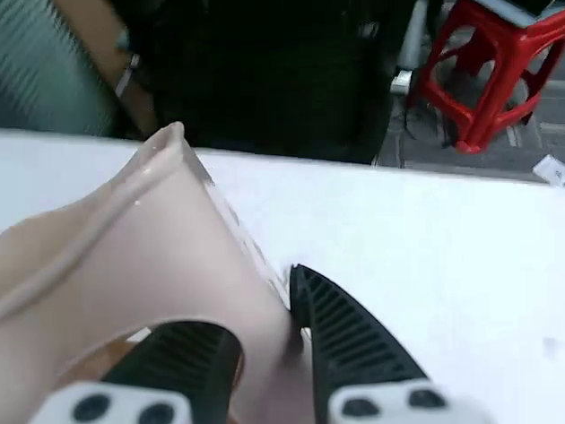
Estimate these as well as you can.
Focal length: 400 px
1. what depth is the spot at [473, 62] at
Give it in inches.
It's about 58.6in away.
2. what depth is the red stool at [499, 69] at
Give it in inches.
It's about 45.2in away.
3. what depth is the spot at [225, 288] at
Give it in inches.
It's about 4.4in away.
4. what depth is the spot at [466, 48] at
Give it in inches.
It's about 57.8in away.
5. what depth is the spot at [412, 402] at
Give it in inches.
It's about 3.0in away.
